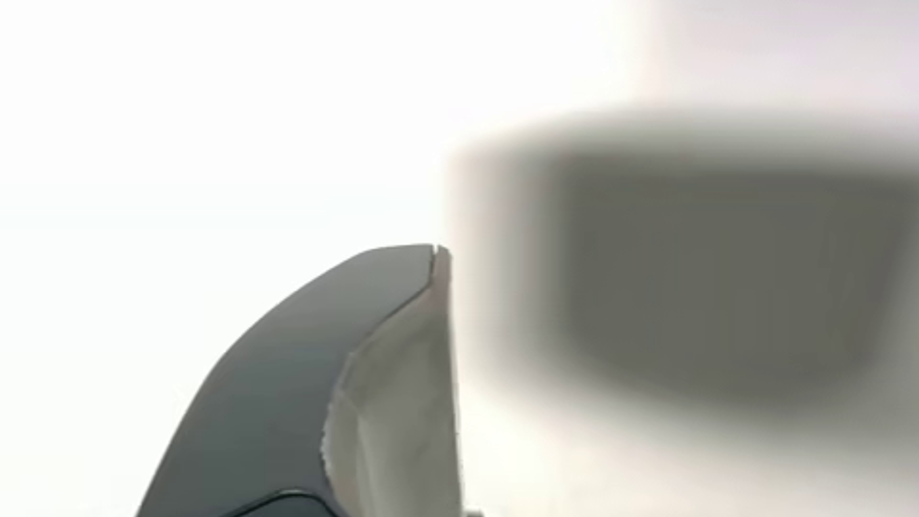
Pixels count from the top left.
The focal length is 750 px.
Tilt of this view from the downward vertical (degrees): 34°
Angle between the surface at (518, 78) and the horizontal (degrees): 0°
